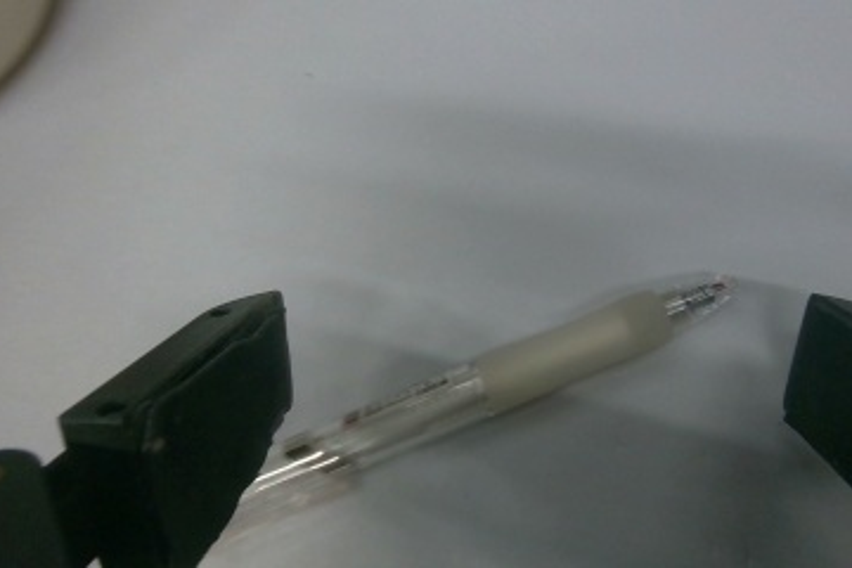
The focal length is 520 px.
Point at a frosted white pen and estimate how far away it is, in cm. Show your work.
Position in the image: (524, 370)
Edges: (467, 363), (490, 415)
Span in pixels = √((490 − 467)² + (415 − 363)²) = 57 px
Physical span ≈ 1.2 cm
Depth = focal length × physical span ÷ span in pixels = 520 × 1.2 ÷ 57 = 10.9 cm
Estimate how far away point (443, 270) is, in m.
0.122
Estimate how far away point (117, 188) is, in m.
0.145
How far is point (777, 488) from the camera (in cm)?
9.8
